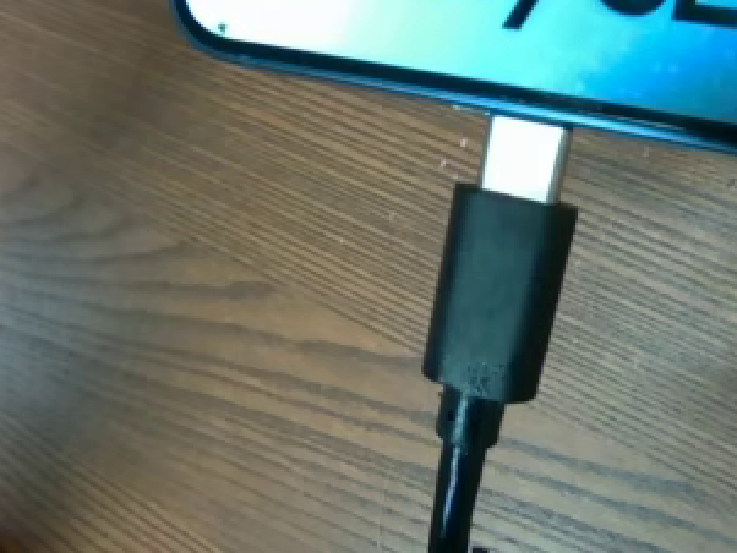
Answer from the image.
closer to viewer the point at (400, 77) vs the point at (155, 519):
the point at (400, 77)
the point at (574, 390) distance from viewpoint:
27.0 cm
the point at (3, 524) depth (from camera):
42.5 cm
